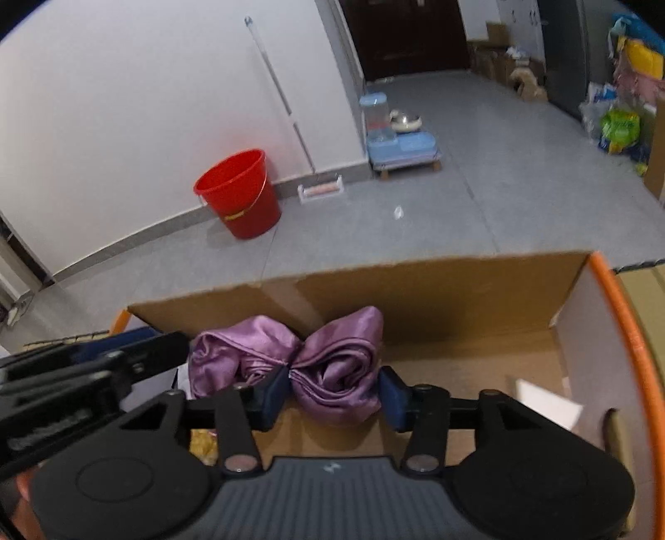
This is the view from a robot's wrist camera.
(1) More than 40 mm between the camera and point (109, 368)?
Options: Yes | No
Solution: Yes
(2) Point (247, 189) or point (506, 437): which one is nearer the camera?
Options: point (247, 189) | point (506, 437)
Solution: point (506, 437)
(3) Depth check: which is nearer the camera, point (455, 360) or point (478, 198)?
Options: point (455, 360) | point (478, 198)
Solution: point (455, 360)
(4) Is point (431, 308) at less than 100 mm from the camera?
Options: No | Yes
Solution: No
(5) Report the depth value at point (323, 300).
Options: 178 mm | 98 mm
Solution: 178 mm
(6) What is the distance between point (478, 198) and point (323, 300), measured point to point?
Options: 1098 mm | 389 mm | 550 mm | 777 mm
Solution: 1098 mm
